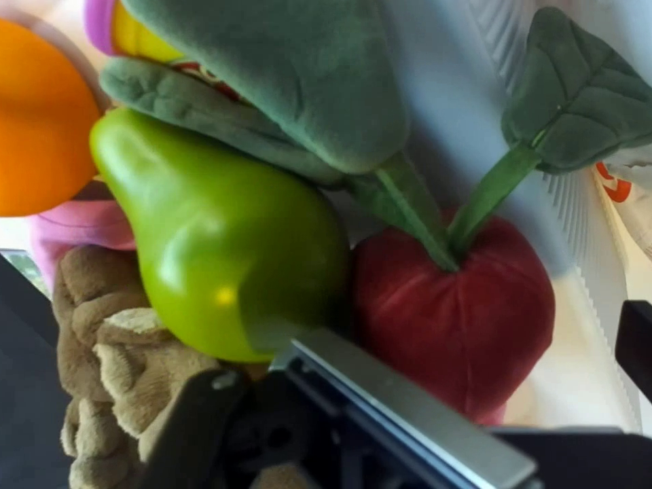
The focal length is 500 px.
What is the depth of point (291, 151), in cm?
14.2
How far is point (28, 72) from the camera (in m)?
0.178
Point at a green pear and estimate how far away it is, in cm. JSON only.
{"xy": [224, 238], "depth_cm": 13.1}
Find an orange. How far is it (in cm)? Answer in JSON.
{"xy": [26, 116], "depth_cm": 17.6}
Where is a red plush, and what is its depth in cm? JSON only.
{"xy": [457, 320], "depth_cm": 13.8}
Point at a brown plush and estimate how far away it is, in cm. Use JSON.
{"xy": [94, 353], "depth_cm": 19.9}
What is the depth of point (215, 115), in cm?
13.9
